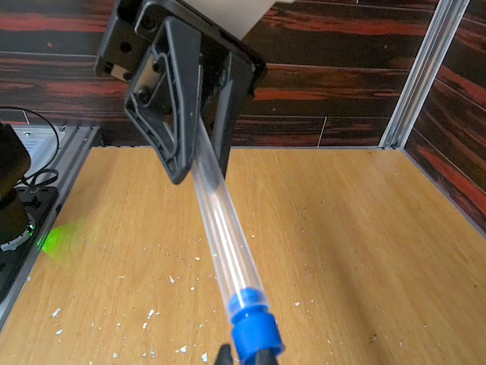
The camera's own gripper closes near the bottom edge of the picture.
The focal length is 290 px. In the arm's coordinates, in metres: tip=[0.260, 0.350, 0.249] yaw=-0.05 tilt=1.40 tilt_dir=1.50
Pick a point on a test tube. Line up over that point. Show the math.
Test tube: at (256, 336)
Where the gripper would land: (238, 358)
Error right in the picture: about 0.004 m
Error up in the picture: about 0.001 m
Picture right, in the arm's axes = (cos(yaw), sin(yaw)) = (cos(-0.05), sin(-0.05)) = (0.999, -0.050)
Picture up, in the arm's axes = (-sin(yaw), cos(yaw)) = (0.050, 0.999)
Move = error right * picture right + error up * picture up = 0.004 * (0.999, -0.050) + 0.001 * (0.050, 0.999) = (0.004, 0.001) m
Goal = tip + move = (0.260, 0.350) + (0.004, 0.001) = (0.264, 0.351) m
Distance to move = sqrt(0.004^2 + 0.001^2) = 0.004 m
Lined up already (within 0.02 m)? 0.004 < 0.02, so yes
